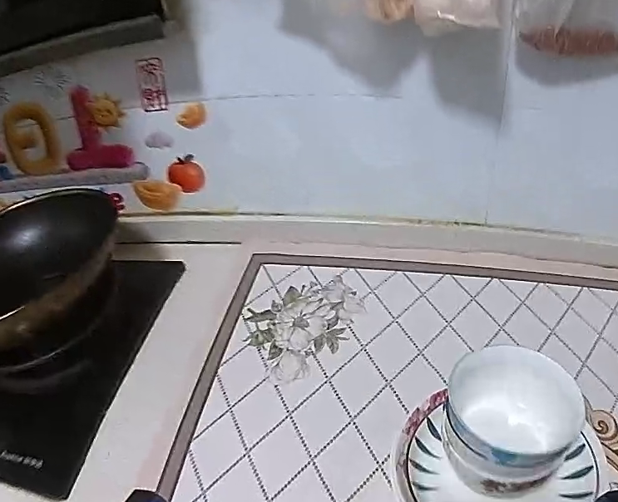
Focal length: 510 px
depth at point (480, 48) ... 23 inches
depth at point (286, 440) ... 20 inches
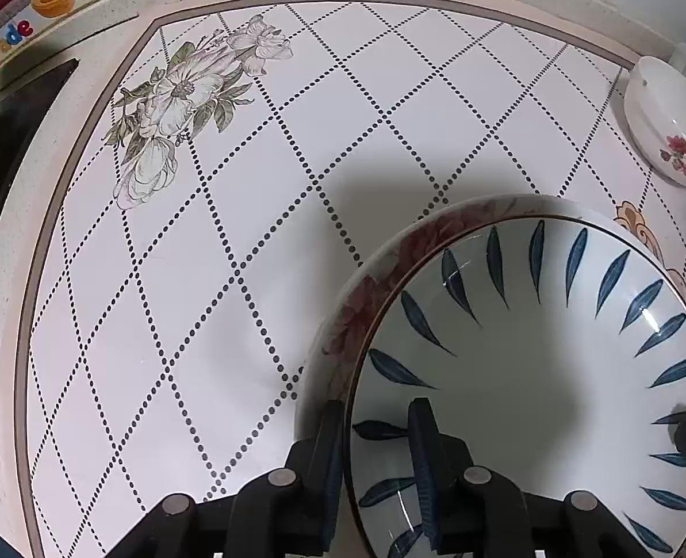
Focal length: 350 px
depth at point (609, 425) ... 5 inches
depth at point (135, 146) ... 8 inches
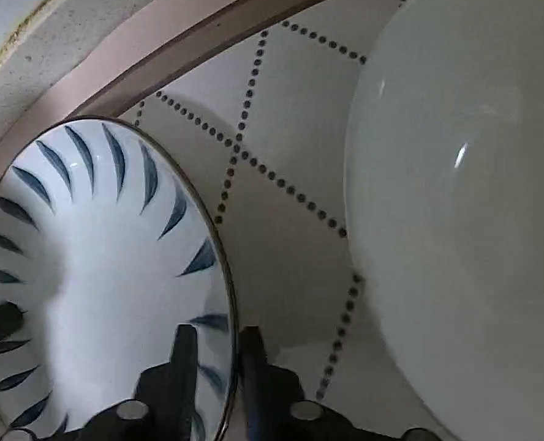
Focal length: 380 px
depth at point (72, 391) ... 7 inches
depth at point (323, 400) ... 5 inches
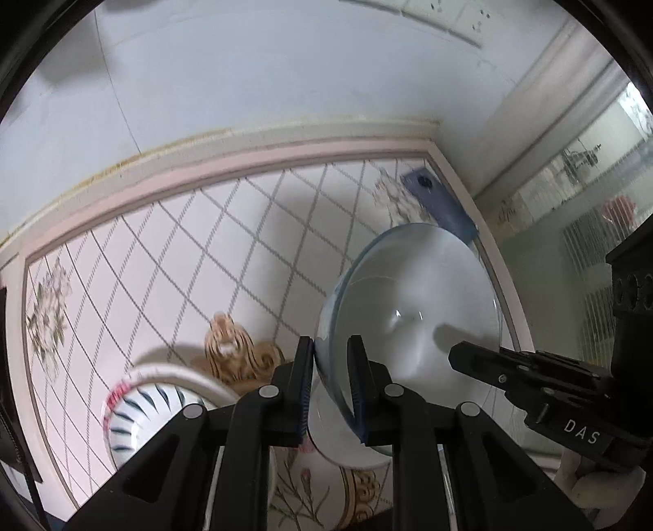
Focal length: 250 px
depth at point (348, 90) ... 12 inches
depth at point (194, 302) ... 11 inches
